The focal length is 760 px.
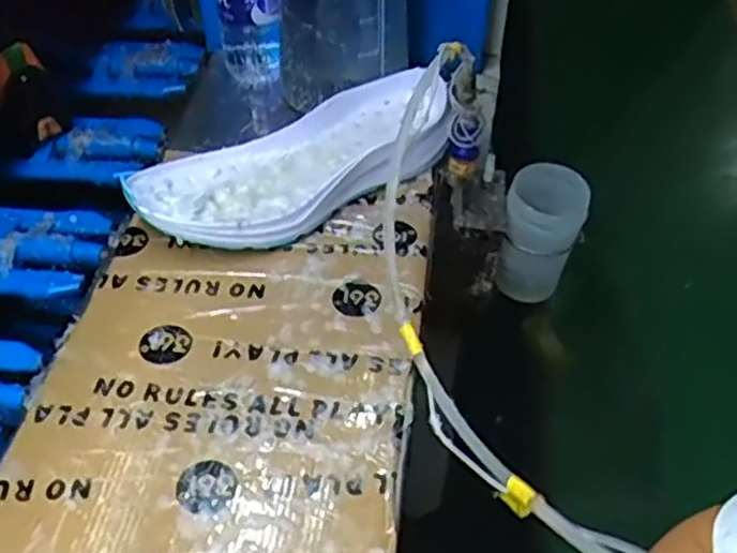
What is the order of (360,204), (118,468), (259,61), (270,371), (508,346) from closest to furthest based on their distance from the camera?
1. (118,468)
2. (270,371)
3. (360,204)
4. (259,61)
5. (508,346)

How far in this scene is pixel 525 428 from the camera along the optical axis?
153.9 cm

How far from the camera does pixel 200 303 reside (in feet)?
1.74

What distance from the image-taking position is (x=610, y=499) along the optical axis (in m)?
1.56

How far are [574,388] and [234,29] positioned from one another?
1.10m

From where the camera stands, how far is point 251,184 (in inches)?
23.13

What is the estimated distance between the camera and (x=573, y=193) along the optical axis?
71.4 centimetres

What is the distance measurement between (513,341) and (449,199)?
0.80m

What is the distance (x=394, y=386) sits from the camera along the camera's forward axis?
486mm

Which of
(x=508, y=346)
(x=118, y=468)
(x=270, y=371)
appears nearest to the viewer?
(x=118, y=468)

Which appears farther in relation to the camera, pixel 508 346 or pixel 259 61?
pixel 508 346

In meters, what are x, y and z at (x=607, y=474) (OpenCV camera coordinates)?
(0.494, 0.408, 1.559)

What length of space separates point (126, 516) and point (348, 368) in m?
0.16

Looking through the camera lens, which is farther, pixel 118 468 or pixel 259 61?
pixel 259 61

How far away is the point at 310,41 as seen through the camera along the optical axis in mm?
643

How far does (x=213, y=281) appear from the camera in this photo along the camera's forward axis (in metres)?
0.54

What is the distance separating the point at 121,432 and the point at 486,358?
3.592 feet

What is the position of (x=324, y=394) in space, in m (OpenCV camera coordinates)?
(-0.028, 0.075, 0.478)

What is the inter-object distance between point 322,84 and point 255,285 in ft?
0.70

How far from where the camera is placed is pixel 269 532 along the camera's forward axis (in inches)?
16.32

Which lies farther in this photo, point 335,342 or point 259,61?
point 259,61

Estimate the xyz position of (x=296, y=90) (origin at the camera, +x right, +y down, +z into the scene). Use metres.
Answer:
(-0.065, -0.167, 0.678)

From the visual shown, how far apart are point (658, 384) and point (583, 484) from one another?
259mm
